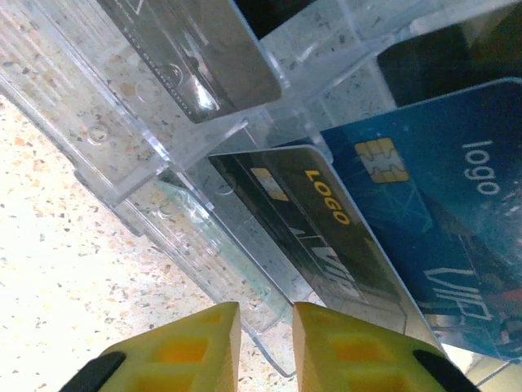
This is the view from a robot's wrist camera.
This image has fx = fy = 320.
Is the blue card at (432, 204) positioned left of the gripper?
no
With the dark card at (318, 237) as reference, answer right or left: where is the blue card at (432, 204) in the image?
right
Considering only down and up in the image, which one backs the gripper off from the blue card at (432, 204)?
down
